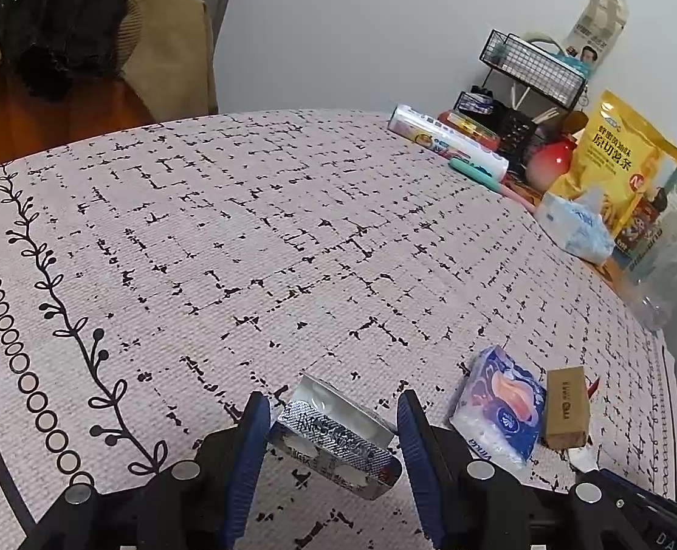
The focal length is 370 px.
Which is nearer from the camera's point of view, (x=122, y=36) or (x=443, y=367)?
(x=443, y=367)

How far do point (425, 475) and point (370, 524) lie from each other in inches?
3.32

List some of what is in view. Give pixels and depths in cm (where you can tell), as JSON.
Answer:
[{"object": "blue tissue packet", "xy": [502, 404], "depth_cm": 19.0}, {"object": "wire rack", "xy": [535, 67]}, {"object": "silver blister pack", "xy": [335, 440], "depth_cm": 12.2}, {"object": "patterned tablecloth", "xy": [210, 258], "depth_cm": 22.2}, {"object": "yellow snack bag", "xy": [617, 161], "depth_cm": 54.8}, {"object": "small brown box", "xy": [567, 407], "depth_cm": 19.2}]

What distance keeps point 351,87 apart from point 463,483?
4.245 ft

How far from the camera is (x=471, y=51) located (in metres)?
0.890

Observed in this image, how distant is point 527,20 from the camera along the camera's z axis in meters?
0.755

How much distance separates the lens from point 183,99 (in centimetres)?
49.1

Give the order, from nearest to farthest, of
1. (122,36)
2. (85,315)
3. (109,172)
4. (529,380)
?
(85,315), (529,380), (109,172), (122,36)

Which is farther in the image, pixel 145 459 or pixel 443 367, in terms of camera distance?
pixel 443 367

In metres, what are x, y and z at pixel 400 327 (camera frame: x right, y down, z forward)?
(0.039, 0.033, 0.235)

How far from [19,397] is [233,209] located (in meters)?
0.191

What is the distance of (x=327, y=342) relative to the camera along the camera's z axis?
20.4 cm

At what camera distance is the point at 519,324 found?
292 millimetres

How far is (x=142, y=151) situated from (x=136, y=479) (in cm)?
27.5

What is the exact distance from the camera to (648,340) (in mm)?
416

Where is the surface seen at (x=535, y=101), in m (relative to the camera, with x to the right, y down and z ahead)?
(0.461, -0.417, 0.727)

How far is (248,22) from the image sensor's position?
1.315 m

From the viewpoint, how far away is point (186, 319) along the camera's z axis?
182 mm
